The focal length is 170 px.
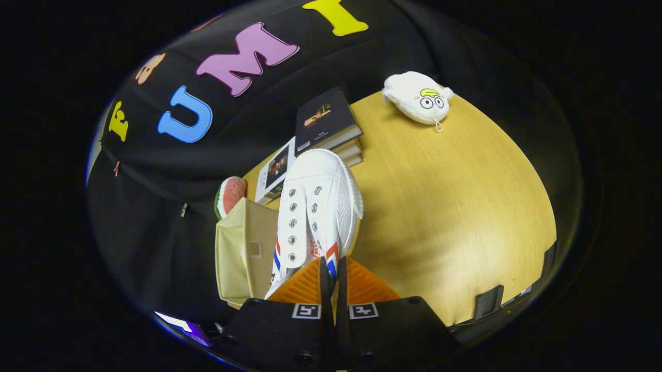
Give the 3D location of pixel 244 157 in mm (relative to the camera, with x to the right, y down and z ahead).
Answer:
(-500, -223, 821)

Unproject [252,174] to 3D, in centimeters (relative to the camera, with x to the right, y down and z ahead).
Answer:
(-41.4, -10.2, 77.1)

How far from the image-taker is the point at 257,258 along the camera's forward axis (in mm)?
270

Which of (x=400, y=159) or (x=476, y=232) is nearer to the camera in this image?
(x=476, y=232)

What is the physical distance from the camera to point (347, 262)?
0.126 m

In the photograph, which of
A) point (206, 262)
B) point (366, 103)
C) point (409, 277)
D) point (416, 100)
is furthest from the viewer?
point (206, 262)

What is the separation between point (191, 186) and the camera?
2.837 feet

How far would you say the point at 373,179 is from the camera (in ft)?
1.280

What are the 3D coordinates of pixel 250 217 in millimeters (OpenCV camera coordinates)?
(-173, 57, 311)

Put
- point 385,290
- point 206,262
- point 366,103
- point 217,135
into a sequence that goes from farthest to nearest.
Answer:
1. point 206,262
2. point 217,135
3. point 366,103
4. point 385,290

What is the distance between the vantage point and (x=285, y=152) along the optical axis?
1.761 ft

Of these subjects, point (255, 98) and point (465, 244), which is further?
point (255, 98)

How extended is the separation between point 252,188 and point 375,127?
0.597 metres

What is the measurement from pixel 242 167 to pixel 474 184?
1040 millimetres

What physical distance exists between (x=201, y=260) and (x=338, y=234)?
1.268 meters

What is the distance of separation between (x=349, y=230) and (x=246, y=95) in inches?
29.41

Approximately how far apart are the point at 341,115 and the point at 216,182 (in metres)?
0.967

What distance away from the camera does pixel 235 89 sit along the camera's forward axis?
483 mm

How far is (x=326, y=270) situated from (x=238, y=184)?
0.746 metres

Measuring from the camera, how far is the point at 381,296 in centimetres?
8.1

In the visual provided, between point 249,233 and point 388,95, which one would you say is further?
point 388,95

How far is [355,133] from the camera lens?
346 mm

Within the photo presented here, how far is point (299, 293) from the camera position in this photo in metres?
0.086
